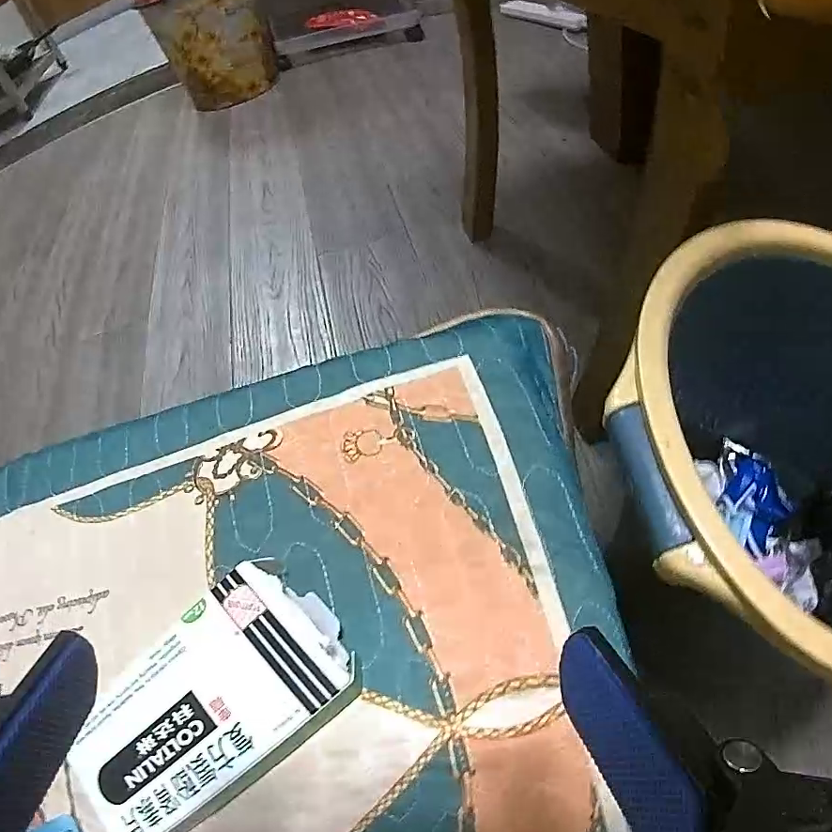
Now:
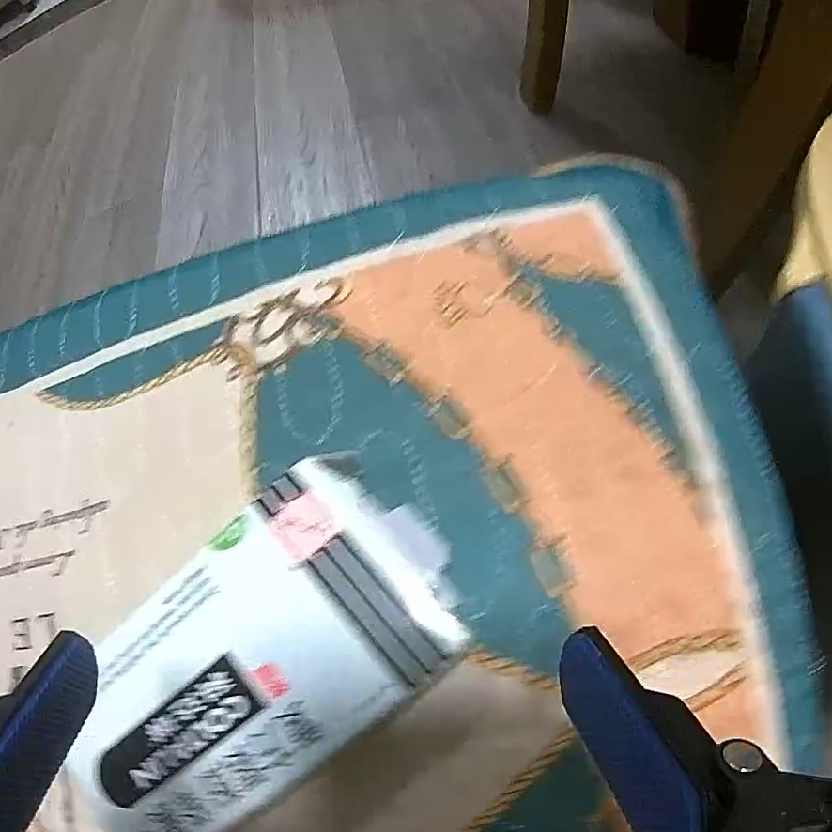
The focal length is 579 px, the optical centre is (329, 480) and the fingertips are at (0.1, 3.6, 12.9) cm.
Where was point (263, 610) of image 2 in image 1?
[216, 662]
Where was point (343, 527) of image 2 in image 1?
[268, 608]
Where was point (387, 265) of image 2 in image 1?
[309, 418]
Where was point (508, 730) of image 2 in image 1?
[388, 746]
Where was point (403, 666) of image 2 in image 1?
[312, 699]
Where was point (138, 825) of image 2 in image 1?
[128, 817]
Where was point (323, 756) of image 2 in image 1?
[254, 761]
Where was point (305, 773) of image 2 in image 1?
[242, 773]
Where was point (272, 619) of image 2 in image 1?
[221, 668]
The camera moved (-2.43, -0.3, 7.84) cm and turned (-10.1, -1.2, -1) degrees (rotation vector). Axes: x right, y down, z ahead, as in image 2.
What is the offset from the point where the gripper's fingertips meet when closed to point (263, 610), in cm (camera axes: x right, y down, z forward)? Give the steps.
Match in image 1: (216, 662)
Lens distortion: too large to triangulate
Depth by eye ~ 15.7 cm
Right of the camera = (x - centre x) * depth / focal length = (263 - 329) * 15.7 / 579 = -1.8 cm
Down from the camera = (y - centre y) * depth / focal length = (610 - 480) * 15.7 / 579 = 3.5 cm
From the fingertips = (right, down, depth) - fingertips = (-1.8, 3.5, 15.7) - (0.1, 3.6, 12.9) = (-1.9, -0.1, 2.8) cm
Between the fingers? no
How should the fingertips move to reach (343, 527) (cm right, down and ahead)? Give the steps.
Match in image 1: (268, 608)
Lens distortion: small
Without the rotation = (268, 608) rotated by (10.1, 1.2, 1) degrees = (280, 503)
Disparity in x = 280 - 343 = -63 px
Pixels from centre = 280 - 329 = -49 px
Depth = (focal length * move right - pixels from centre * move ahead) / disparity = (579 * (-2.43) - (-49) * 7.84) / (-63) = (-1406.97 - (-384.16)) / (-63) = -1022.81 / (-63) = 16.2 cm
Right of the camera = (x - centre x) * depth / focal length = (343 - 329) * 16.2 / 579 = 0.4 cm
Down from the camera = (y - centre y) * depth / focal length = (527 - 480) * 16.2 / 579 = 1.3 cm
From the fingertips = (right, down, depth) - fingertips = (0.4, 1.3, 16.2) - (0.1, 3.6, 12.9) = (0.3, -2.3, 3.3) cm
Between the fingers? no
